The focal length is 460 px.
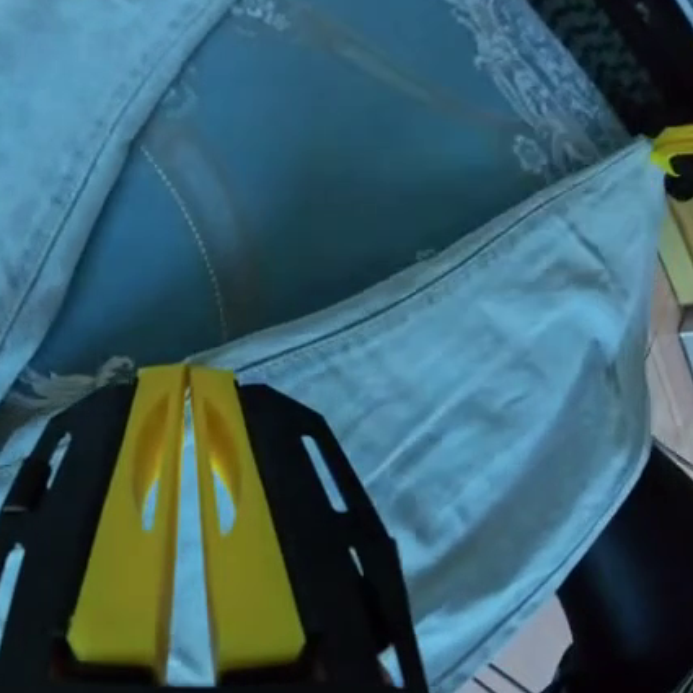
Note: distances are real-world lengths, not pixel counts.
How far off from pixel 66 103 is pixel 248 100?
5.14 inches

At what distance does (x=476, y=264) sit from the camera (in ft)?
1.201

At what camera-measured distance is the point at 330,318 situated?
0.994 feet

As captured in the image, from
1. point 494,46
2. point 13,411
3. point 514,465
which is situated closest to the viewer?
point 13,411

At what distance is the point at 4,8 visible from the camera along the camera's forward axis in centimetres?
22.7

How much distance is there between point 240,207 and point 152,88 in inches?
4.23

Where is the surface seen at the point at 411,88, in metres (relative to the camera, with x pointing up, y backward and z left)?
(0.223, -0.380, -0.070)

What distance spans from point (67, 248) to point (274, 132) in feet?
0.558

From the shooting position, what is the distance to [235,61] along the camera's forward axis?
30.8 cm

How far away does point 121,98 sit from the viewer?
0.259m

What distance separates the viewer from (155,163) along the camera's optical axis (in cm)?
27.2

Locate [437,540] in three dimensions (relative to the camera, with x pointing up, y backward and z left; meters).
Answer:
(-0.132, -0.309, -0.070)

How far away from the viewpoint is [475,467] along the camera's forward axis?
0.334 metres

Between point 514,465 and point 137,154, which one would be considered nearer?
point 137,154

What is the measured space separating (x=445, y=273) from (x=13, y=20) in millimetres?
378

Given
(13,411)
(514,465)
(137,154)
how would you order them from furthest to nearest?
1. (514,465)
2. (137,154)
3. (13,411)

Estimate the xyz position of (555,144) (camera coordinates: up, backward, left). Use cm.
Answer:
(21.0, -45.7, -23.4)

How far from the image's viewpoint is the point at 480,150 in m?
0.402

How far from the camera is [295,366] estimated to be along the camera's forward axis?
29.1 centimetres

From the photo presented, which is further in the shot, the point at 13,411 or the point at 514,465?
the point at 514,465

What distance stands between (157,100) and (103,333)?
16.9 cm

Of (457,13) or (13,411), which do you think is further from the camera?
(457,13)

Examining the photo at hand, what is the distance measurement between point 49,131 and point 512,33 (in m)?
0.510
